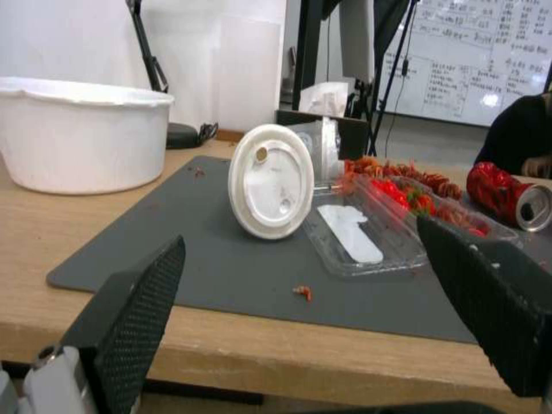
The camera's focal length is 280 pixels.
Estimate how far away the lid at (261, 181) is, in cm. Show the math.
Actual size ~ 8.7 cm
Opposite edges: (228, 181), (313, 181)
Size in pixels = 313 - 228 = 85 px
Depth = focal length * actual size / size in pixels = 280 * 8.7 / 85 = 28.7 cm
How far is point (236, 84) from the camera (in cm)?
72.0
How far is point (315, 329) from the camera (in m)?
0.197
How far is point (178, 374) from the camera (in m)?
0.176
